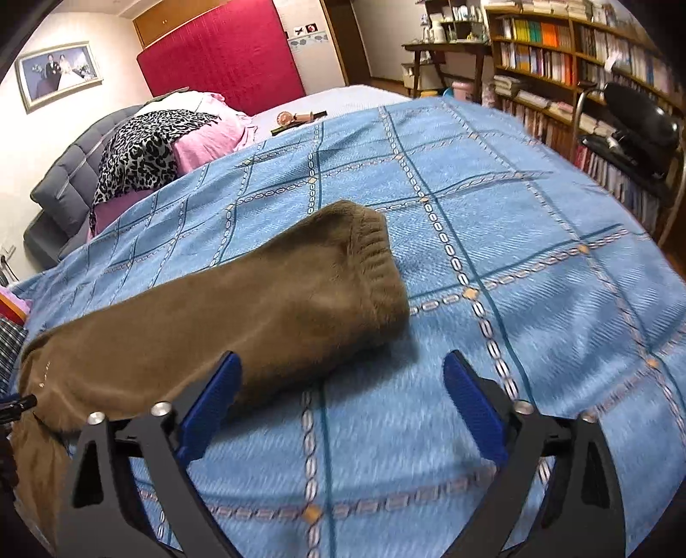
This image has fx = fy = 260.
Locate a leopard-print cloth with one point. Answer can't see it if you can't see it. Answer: <137, 150>
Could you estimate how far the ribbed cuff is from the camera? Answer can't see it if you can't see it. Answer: The depth is 0.187 meters.
